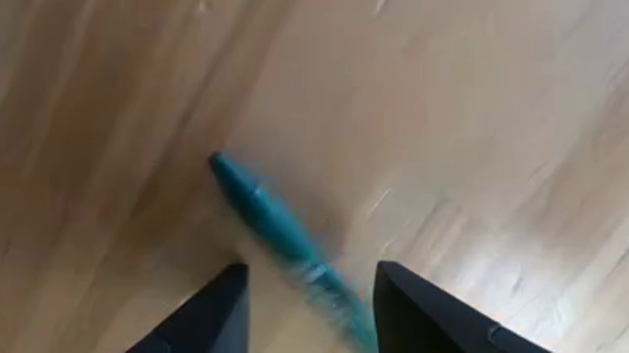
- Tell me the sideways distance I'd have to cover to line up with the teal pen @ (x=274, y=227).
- 0.7 centimeters to the left
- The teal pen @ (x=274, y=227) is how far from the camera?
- 10.8 centimeters
